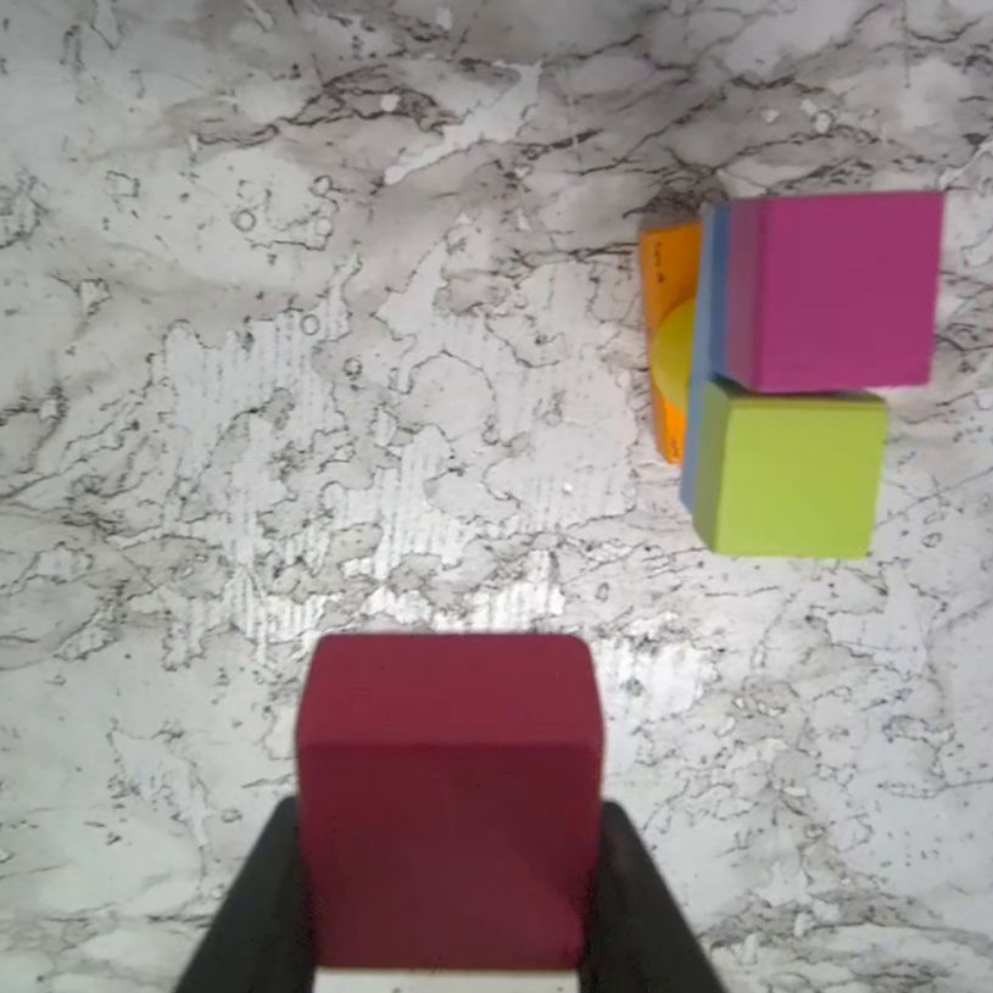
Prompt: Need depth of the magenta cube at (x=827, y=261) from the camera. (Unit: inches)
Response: Roughly 5.2 inches.

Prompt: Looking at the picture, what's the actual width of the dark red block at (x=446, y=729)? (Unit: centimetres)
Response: Roughly 2.9 centimetres.

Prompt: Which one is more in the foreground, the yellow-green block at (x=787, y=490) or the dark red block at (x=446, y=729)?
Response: The dark red block.

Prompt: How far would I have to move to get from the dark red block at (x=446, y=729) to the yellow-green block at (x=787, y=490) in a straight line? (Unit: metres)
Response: Roughly 0.101 metres.

